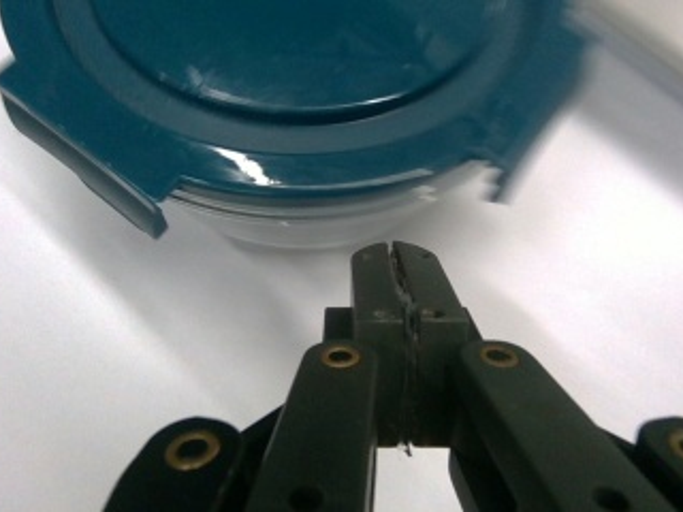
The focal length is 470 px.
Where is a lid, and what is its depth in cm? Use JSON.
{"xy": [263, 101], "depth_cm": 10.4}
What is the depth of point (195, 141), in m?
0.10
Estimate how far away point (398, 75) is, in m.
0.11
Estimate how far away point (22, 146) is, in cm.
17.2
